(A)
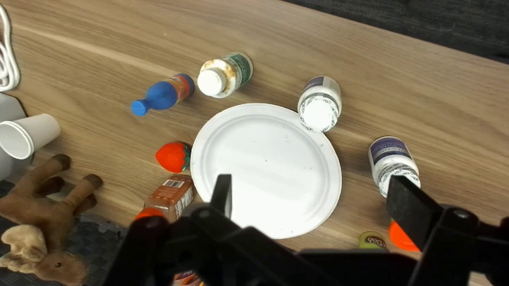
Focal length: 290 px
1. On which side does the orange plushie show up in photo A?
left
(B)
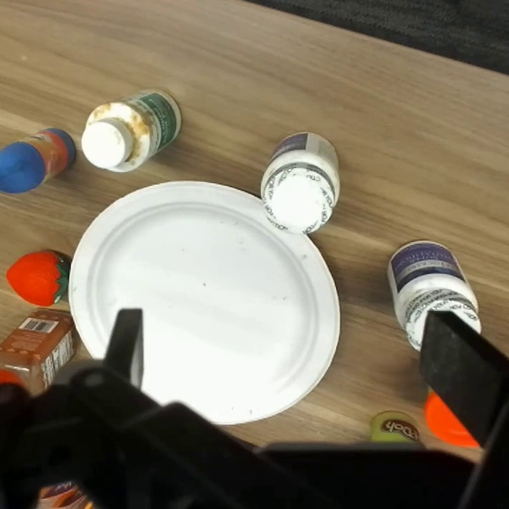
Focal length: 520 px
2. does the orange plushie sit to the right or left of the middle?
left
